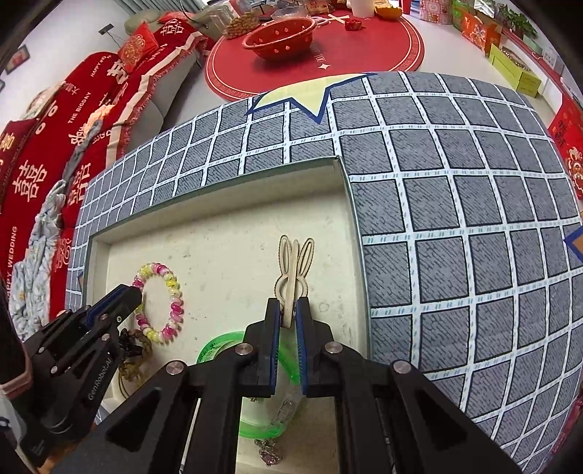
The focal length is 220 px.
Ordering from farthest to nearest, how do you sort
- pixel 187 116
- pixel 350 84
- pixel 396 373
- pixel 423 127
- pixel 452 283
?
pixel 187 116 → pixel 350 84 → pixel 423 127 → pixel 452 283 → pixel 396 373

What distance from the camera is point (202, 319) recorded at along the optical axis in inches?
5.88

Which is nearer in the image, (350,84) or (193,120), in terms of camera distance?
(350,84)

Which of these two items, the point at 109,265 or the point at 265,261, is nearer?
the point at 265,261

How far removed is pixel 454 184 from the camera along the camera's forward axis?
114 mm

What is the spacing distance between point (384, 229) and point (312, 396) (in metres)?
0.101

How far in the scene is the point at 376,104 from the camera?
0.484 feet

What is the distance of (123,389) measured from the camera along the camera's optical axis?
16.3cm

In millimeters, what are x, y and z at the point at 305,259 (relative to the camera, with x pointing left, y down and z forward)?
(-12, 6, 136)

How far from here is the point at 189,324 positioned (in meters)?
0.152

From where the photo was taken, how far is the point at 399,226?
0.403ft

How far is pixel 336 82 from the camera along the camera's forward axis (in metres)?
0.166

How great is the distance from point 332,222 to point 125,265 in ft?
0.711

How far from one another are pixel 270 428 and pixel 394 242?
13.5cm

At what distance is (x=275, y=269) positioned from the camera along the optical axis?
14.1cm

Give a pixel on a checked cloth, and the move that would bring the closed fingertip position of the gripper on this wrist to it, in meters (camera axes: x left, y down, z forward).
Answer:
(455, 218), offset (-0.106, -0.055, -0.019)

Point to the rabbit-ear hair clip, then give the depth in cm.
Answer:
(293, 269), 13.6 cm

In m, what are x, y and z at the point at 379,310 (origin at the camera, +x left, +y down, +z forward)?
(-0.053, 0.035, 0.116)

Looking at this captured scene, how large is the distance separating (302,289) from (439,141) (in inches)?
5.79
